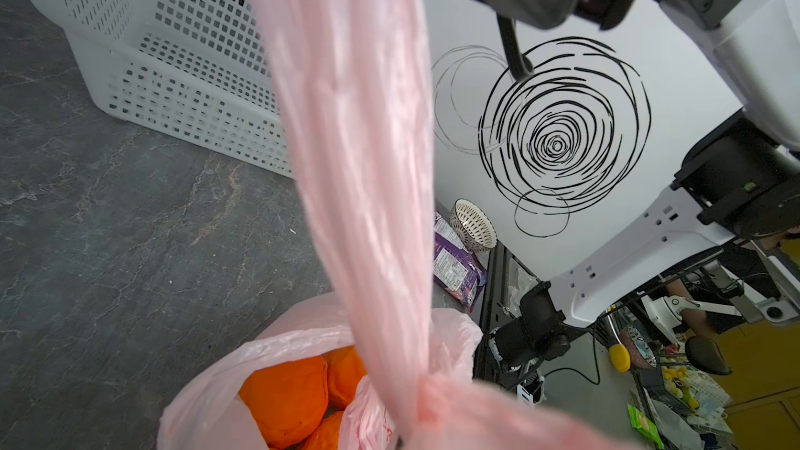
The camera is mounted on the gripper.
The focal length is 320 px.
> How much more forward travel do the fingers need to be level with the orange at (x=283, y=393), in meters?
0.108 meters more.
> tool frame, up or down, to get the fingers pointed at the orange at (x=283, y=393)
You'd move down.
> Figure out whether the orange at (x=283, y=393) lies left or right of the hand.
For the orange at (x=283, y=393), it's left.
